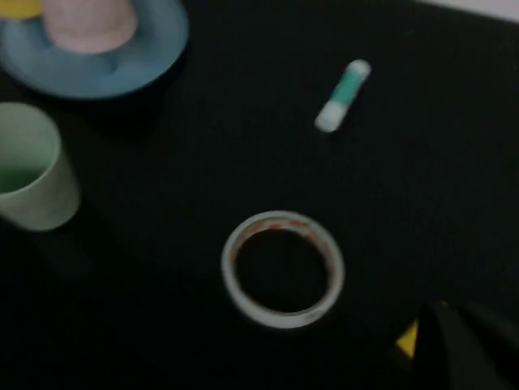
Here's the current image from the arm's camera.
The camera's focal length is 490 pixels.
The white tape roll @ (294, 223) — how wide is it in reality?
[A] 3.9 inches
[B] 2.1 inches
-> [A]
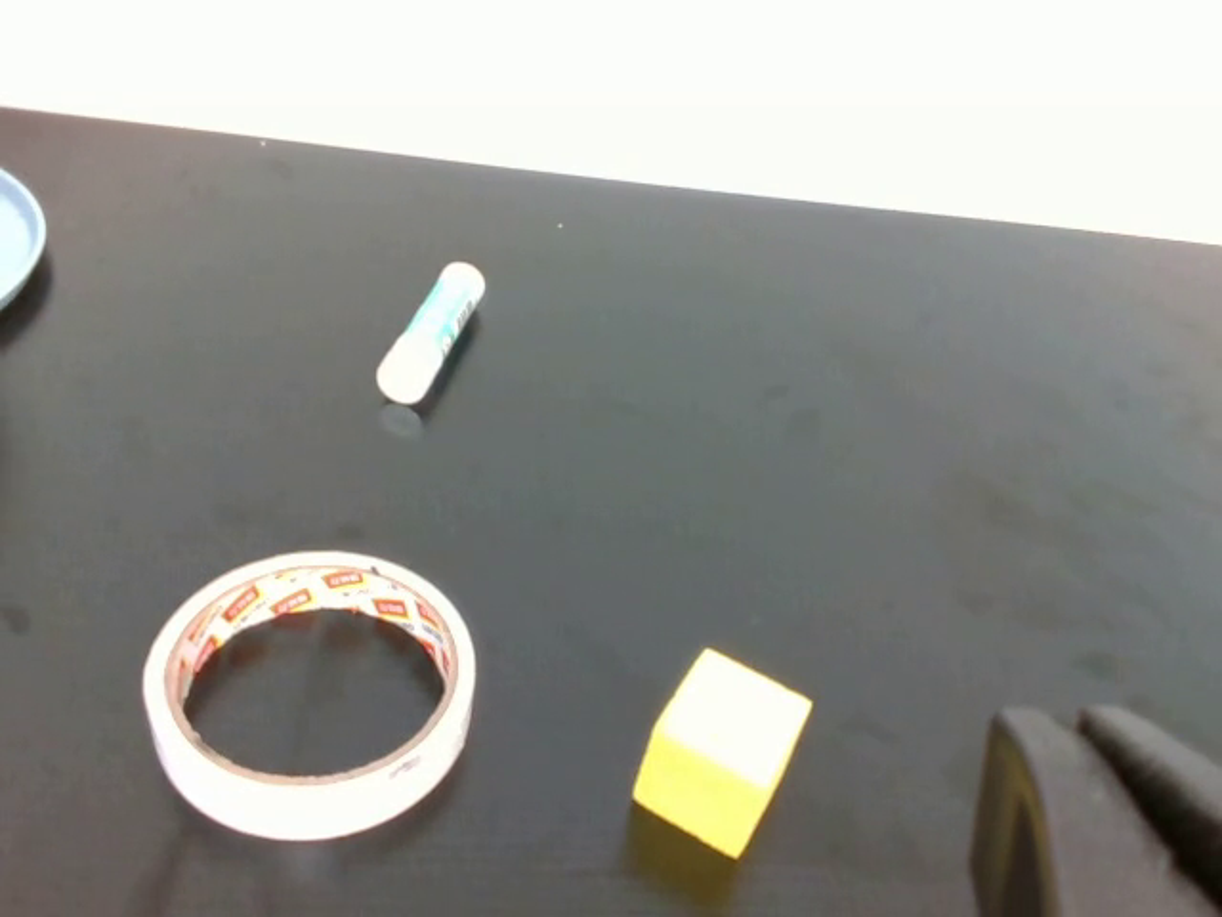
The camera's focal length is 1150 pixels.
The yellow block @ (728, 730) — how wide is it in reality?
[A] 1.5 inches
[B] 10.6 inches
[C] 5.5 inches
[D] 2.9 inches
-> [A]
